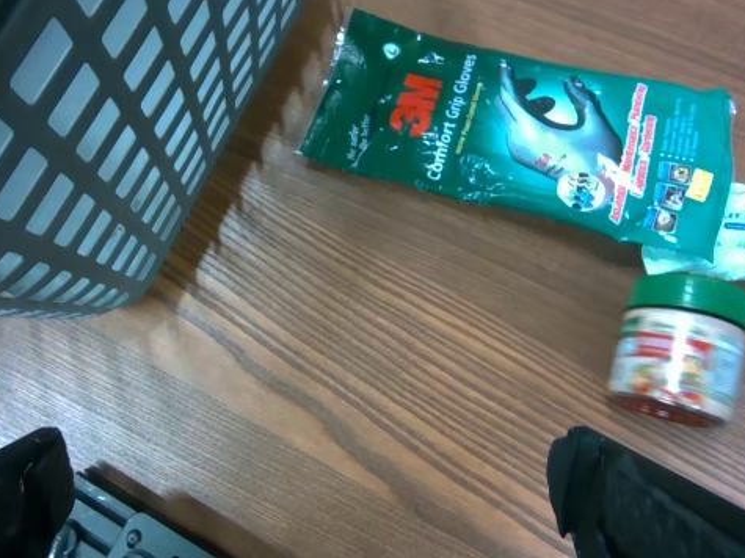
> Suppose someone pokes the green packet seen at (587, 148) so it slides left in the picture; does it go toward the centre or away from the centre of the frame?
toward the centre
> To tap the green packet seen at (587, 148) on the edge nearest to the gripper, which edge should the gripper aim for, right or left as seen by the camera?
left
